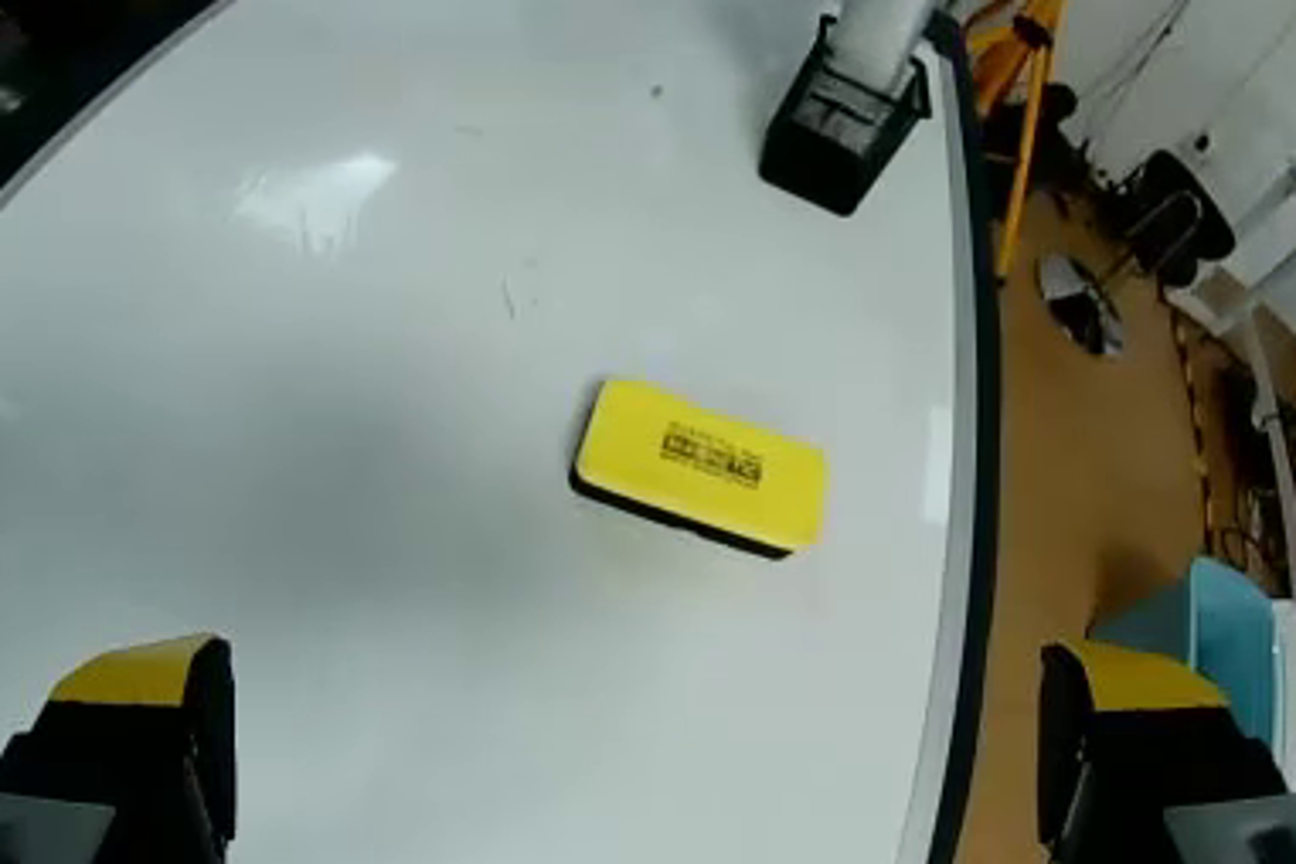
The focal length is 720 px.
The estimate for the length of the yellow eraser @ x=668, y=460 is 10.9 cm.
